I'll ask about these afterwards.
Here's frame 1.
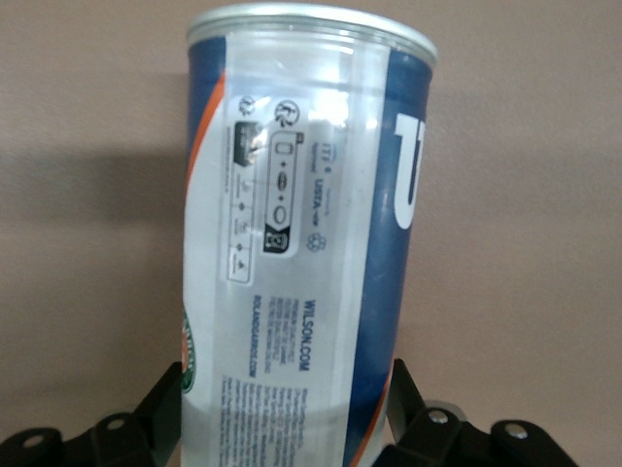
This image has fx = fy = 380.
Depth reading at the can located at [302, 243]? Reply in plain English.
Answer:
The camera's distance to the can located at [302, 243] comes out to 93 mm.
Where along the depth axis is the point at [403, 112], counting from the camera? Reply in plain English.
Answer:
From the lens, the point at [403, 112] is about 93 mm away.
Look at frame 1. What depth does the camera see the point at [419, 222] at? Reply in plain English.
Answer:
From where the picture was taken, the point at [419, 222] is about 164 mm away.
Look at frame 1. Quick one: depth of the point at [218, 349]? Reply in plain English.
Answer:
The point at [218, 349] lies at roughly 104 mm from the camera.
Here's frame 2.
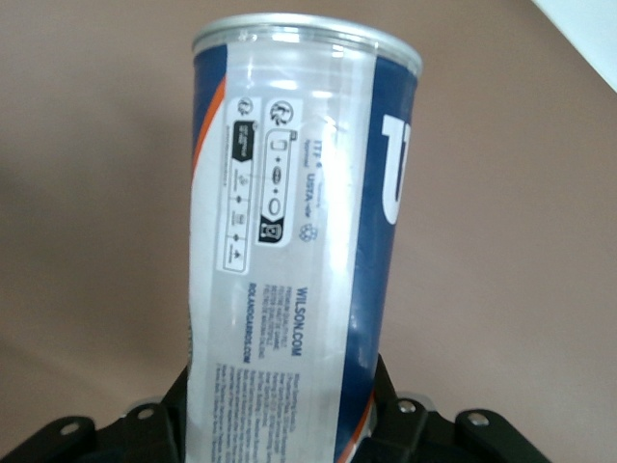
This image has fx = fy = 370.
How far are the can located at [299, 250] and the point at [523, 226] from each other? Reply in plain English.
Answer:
In the real scene, the can located at [299, 250] and the point at [523, 226] are separated by 352 mm, point to point.
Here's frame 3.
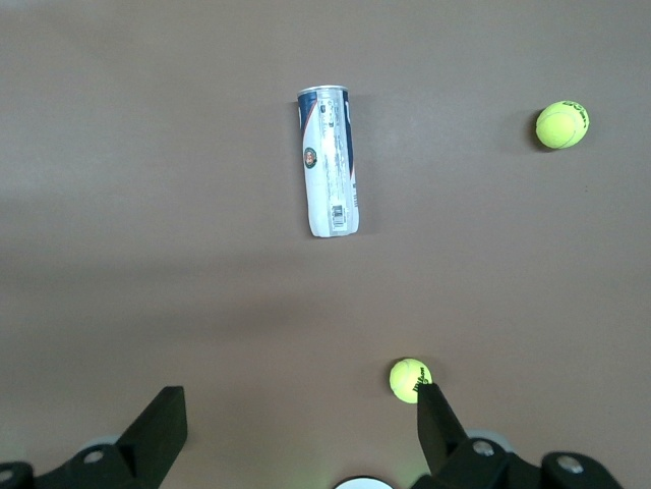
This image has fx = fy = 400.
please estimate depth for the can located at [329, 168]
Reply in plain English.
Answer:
The range from the camera to the can located at [329, 168] is 559 mm.
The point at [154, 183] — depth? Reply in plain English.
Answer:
The point at [154, 183] appears at a camera distance of 633 mm.
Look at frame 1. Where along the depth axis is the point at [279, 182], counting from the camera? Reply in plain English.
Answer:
The depth of the point at [279, 182] is 89 mm.
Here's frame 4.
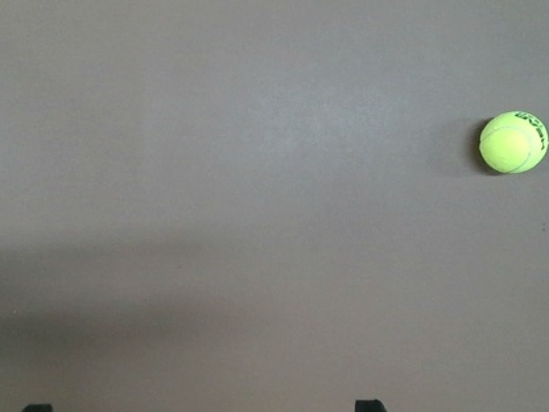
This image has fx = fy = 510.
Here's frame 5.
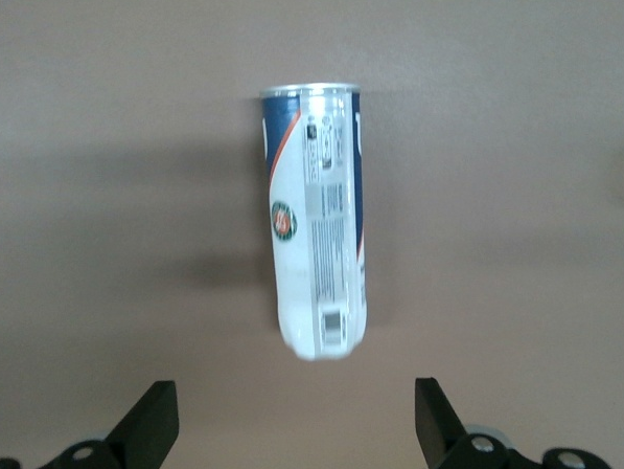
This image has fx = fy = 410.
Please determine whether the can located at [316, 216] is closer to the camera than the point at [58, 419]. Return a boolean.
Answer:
True
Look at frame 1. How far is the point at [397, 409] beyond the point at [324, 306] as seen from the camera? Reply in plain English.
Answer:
The depth of the point at [397, 409] exceeds that of the point at [324, 306] by 30 mm.
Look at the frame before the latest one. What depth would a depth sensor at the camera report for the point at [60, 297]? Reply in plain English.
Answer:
The camera's distance to the point at [60, 297] comes out to 587 mm.
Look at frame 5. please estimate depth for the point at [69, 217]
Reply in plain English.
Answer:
The point at [69, 217] appears at a camera distance of 359 mm.
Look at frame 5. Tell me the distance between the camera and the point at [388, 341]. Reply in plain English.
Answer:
Seen from the camera, the point at [388, 341] lies at a depth of 393 mm.
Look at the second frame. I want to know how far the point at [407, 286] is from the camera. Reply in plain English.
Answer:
Along the camera's viewing axis, the point at [407, 286] is 354 mm out.
